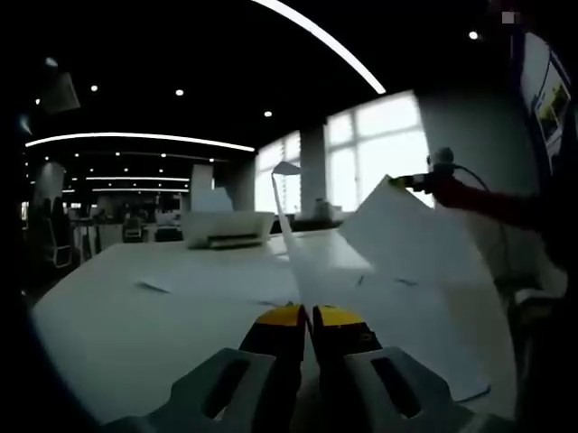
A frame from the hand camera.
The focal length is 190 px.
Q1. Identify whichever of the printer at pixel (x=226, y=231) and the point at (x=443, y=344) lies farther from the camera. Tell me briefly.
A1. Probably the printer at pixel (x=226, y=231).

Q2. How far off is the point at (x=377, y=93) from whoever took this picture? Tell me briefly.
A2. Approximately 8.1 feet.

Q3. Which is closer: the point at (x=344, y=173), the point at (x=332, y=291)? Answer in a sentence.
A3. That's the point at (x=332, y=291).

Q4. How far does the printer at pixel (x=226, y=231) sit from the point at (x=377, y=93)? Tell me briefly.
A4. 10.1 feet or so.

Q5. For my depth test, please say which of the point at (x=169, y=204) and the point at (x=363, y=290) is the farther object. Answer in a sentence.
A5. The point at (x=169, y=204) lies farther out.

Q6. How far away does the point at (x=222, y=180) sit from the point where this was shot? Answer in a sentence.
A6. It's roughly 20.0 feet from the lens.

